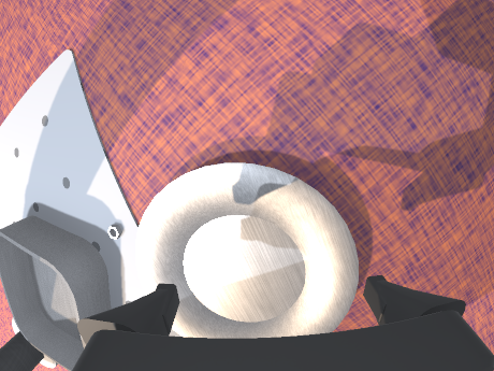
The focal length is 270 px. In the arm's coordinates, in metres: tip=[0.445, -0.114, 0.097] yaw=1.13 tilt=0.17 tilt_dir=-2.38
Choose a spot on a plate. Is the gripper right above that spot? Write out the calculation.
Plate: pixel (248, 254)
Spot straight below the gripper: (278, 253)
Error right in the picture ≈ -0.019 m
Error up in the picture ≈ -0.002 m
Picture right, in the arm's axes = (cos(yaw), sin(yaw)) = (cos(1.13), sin(1.13)) = (0.427, 0.904)
Picture up, in the arm's axes = (-sin(yaw), cos(yaw)) = (-0.904, 0.427)
Move = error right · picture right + error up · picture up = -0.019 · (0.427, 0.904) + (-0.002) · (-0.904, 0.427) = (-0.006, -0.018) m
Target = tip + move = (0.445, -0.114) + (-0.006, -0.018) = (0.439, -0.132) m
Length of the move = √((-0.006)² + (-0.018)²) = 0.019 m
Lined up (within 0.02 m)? 0.019 < 0.02, so yes
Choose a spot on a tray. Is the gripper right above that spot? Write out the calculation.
Tray: pixel (45, 290)
Spot straight below the gripper: (278, 253)
Error right in the picture ≈ -0.245 m
Error up in the picture ≈ -0.072 m
Picture right, in the arm's axes = (cos(yaw), sin(yaw)) = (cos(1.13), sin(1.13)) = (0.427, 0.904)
Picture up, in the arm's axes = (-sin(yaw), cos(yaw)) = (-0.904, 0.427)
Move = error right · picture right + error up · picture up = -0.245 · (0.427, 0.904) + (-0.072) · (-0.904, 0.427) = (-0.040, -0.252) m
Target = tip + move = (0.445, -0.114) + (-0.040, -0.252) = (0.405, -0.366) m
Length of the move = √((-0.040)² + (-0.252)²) = 0.255 m
Lined up (within 0.02 m)? 0.255 ≥ 0.02, so no
